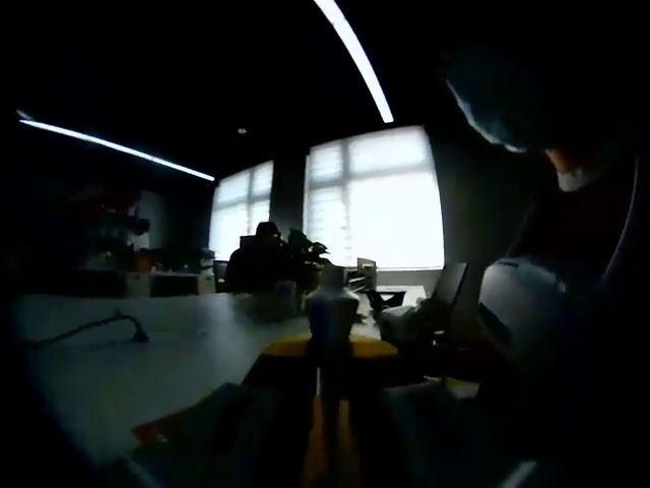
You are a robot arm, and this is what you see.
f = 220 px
the surface at (387, 107) range from camera: 6.5 ft
the surface at (209, 288) depth: 9.5 ft
sensor-to-surface at (366, 247) distance: 8.6 ft
distance the surface at (444, 223) to the surface at (429, 282): 2.3 ft
nearer of the surface at (343, 226) and the surface at (444, 223): the surface at (444, 223)
farther from lens, the surface at (374, 227) or the surface at (429, 282): the surface at (374, 227)
distance the surface at (209, 288) to the surface at (366, 247): 8.1 ft
distance from the surface at (343, 226) to the surface at (387, 107): 5.2 ft
